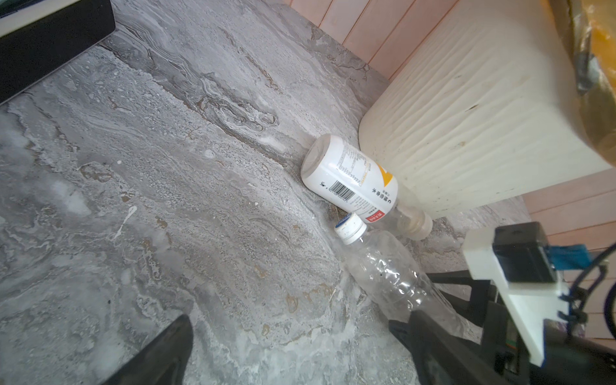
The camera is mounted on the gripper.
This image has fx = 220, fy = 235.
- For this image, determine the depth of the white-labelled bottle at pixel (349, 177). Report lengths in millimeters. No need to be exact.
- 236 mm
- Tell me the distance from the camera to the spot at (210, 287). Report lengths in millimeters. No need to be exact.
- 185 mm
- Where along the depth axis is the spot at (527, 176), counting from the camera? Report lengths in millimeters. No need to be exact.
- 247 mm
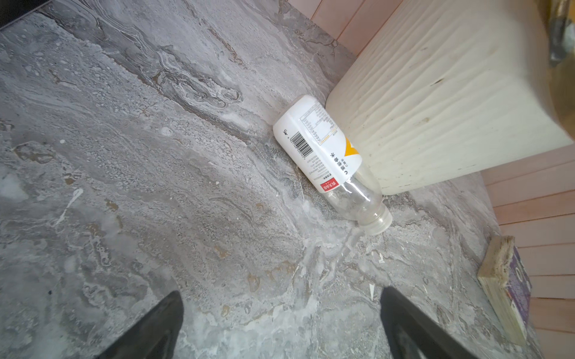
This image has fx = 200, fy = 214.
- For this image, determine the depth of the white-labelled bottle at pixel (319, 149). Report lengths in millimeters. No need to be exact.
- 215 mm
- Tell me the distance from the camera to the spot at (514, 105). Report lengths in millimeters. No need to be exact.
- 174 mm
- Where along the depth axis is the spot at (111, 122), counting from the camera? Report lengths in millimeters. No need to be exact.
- 187 mm
